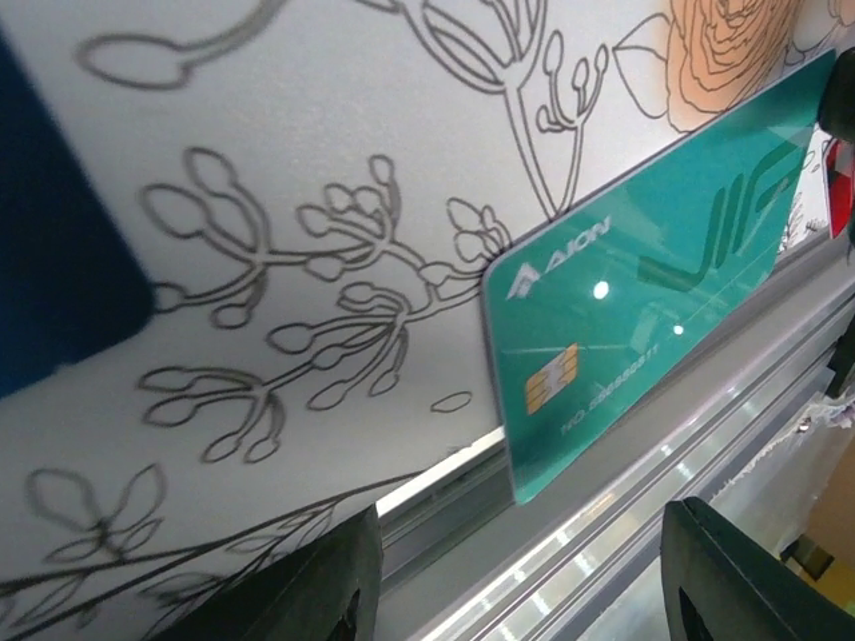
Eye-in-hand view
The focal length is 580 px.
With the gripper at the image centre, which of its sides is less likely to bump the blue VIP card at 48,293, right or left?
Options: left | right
right
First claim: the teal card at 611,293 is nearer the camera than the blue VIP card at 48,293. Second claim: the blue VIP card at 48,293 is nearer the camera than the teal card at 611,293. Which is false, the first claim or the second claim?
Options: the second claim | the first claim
the first claim
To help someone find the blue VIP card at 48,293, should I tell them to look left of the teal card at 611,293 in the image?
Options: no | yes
yes
